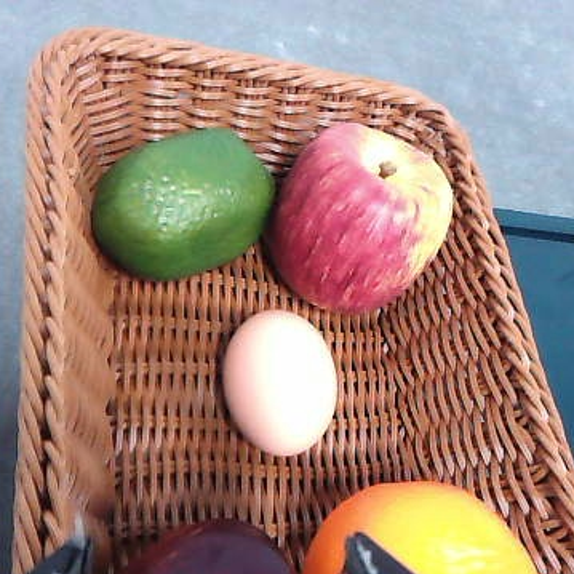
Q1. How wide does the red-yellow apple seen at 358,224 measure?
A: 0.032 meters B: 0.289 meters C: 0.139 meters D: 0.067 meters
A1. D: 0.067 meters

Q2. Camera-to-red-yellow apple seen at 358,224 range?
A: 0.481 meters B: 0.280 meters
A2. B: 0.280 meters

